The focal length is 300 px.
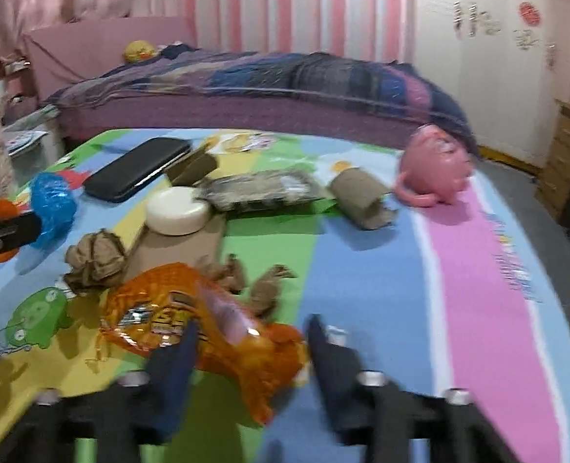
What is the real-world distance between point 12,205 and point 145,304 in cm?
10.6

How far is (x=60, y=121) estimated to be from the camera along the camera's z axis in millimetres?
1310

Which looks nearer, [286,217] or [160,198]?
[160,198]

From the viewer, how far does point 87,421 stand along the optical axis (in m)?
0.054

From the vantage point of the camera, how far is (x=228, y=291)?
0.488 feet

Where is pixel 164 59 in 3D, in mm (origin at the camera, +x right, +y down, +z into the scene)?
(-937, -1428, 2031)

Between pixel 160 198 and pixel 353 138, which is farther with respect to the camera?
pixel 353 138

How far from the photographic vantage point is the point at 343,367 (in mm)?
81

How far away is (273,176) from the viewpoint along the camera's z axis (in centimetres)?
29.7

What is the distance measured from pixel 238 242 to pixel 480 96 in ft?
8.305

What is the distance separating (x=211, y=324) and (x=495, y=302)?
21.9 centimetres

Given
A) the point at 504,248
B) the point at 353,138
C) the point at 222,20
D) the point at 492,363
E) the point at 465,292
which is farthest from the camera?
the point at 222,20

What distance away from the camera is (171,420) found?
6.5 centimetres

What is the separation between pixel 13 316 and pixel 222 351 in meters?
0.192

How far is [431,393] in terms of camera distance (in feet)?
0.471

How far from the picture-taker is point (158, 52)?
209.3 centimetres

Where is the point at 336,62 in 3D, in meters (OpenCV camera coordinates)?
(0.283, -0.865, 1.358)

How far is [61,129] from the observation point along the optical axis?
1.339m

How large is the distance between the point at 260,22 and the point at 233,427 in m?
3.258

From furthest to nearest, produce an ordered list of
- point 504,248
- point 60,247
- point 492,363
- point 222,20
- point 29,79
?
point 222,20 → point 29,79 → point 504,248 → point 60,247 → point 492,363

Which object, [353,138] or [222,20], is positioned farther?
[222,20]

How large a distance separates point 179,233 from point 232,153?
7.30 inches

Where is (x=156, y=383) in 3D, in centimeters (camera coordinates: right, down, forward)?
(-3.5, 4.2, 7.0)
